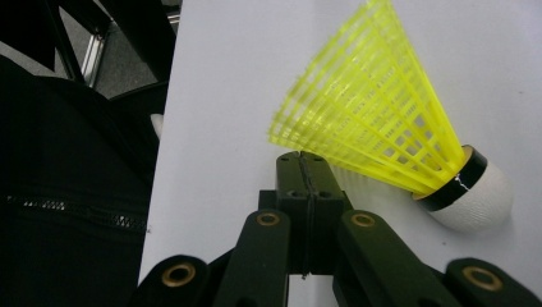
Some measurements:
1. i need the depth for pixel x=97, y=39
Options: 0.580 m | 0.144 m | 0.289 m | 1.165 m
1.165 m
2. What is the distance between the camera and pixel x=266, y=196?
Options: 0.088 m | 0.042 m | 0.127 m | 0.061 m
0.088 m
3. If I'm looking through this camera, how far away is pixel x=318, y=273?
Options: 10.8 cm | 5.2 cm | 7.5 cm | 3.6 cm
7.5 cm
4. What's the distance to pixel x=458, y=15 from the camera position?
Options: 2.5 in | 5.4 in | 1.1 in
5.4 in
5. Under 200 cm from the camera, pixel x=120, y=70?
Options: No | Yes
Yes
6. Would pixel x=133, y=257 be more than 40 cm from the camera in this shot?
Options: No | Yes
No
